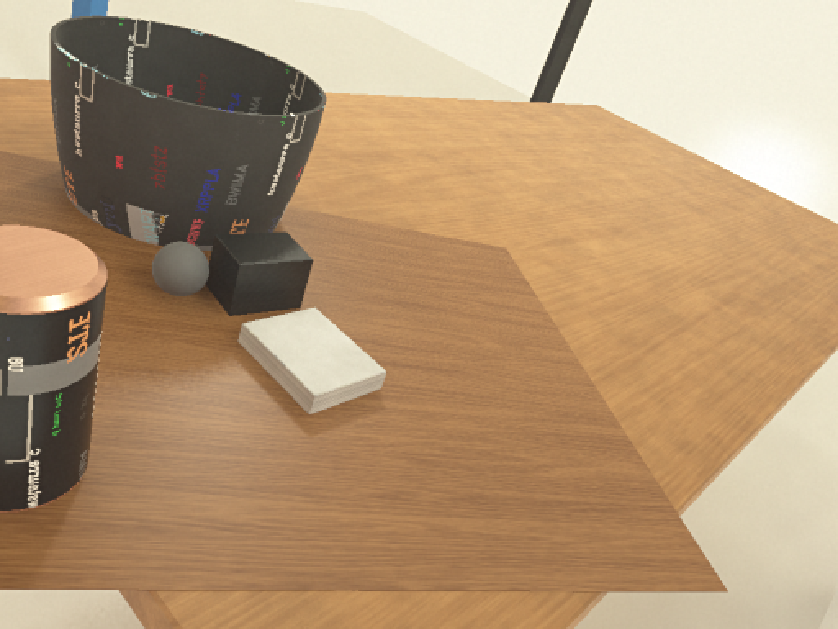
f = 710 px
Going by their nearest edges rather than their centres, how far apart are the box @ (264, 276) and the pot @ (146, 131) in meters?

~0.039 m

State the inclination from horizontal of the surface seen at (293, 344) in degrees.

~0°

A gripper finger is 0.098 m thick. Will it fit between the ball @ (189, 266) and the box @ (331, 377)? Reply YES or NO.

NO

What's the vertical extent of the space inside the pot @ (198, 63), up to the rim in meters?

~0.122 m

